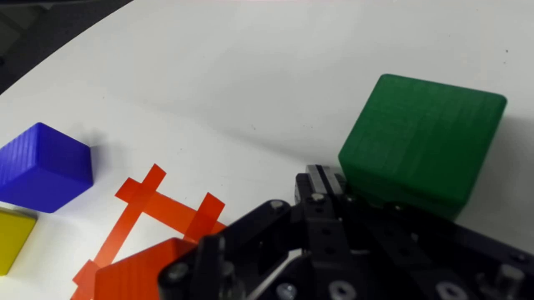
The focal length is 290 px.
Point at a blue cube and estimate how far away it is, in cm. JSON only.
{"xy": [45, 158], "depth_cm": 22.3}
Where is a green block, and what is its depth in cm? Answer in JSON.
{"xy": [414, 150], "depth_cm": 11.4}
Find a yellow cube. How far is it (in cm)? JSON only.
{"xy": [17, 224], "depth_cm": 24.6}
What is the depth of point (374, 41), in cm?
20.9
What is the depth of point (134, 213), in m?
0.220
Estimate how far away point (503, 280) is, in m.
0.084
